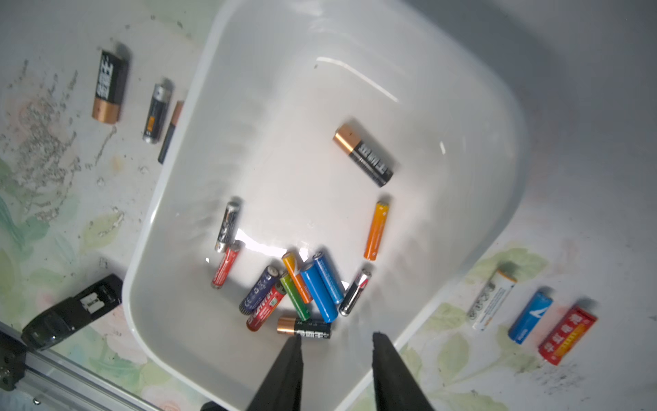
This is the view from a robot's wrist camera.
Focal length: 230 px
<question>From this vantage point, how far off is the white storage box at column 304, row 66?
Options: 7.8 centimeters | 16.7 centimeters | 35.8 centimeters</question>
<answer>16.7 centimeters</answer>
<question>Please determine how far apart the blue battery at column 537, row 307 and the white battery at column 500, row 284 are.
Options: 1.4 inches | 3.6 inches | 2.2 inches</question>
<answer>1.4 inches</answer>
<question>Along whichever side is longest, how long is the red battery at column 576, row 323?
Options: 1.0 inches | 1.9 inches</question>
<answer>1.9 inches</answer>
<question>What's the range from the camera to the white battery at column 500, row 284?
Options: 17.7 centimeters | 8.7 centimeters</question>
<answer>17.7 centimeters</answer>
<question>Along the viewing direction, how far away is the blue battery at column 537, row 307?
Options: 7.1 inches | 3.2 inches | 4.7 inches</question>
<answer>7.1 inches</answer>
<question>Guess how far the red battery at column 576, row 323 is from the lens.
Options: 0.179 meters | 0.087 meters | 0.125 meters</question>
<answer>0.179 meters</answer>
